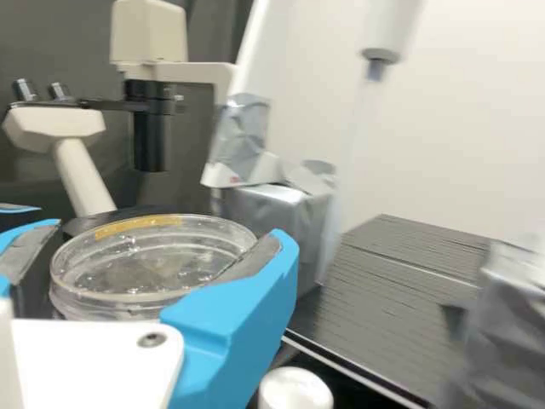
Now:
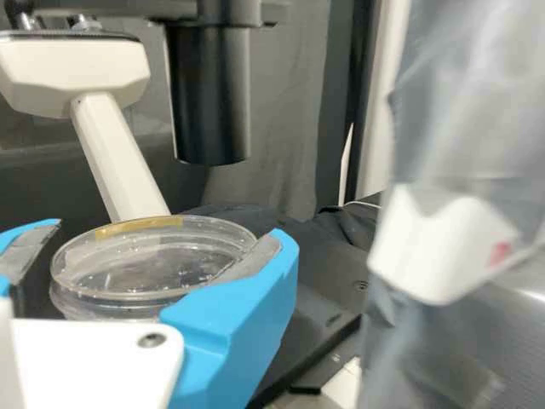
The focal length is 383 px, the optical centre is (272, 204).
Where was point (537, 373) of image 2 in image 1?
[245, 209]
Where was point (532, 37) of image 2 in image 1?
[230, 128]
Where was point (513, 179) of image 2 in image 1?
[232, 160]
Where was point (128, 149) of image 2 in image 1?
[92, 172]
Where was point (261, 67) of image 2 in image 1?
[176, 126]
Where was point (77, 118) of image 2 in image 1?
[58, 153]
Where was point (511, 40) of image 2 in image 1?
[226, 129]
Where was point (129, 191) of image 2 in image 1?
[93, 195]
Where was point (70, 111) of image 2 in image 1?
[52, 149]
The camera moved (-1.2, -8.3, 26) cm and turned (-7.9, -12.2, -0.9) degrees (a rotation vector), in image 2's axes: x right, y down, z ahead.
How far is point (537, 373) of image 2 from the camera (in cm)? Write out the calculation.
In image 1: (245, 209)
Lens distortion: small
Corrected for the turn = (245, 209) rotated by (7.9, 12.2, 0.9) degrees = (328, 156)
Shift in y = 156 - 373 = -217 px
Pixels from centre = 156 - 204 = -48 px
Depth = (focal length * move down - pixels from centre * move ahead) / shift = (383 * (-8.3) - (-48) * 26) / (-217) = (-3178.9 - (-1248)) / (-217) = -1930.9 / (-217) = 8.9 cm
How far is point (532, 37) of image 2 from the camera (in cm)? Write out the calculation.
In image 1: (230, 128)
Lens distortion: small
Corrected for the turn = (230, 128) rotated by (7.9, 12.2, 0.9) degrees = (314, 71)
Shift in x = 314 - 532 = -218 px
Pixels from centre = 314 - 272 = 42 px
Depth = (focal length * move right - pixels from centre * move ahead) / shift = (383 * (-1.2) - 42 * 26) / (-218) = (-459.6 - 1092) / (-218) = -1551.6 / (-218) = 7.1 cm
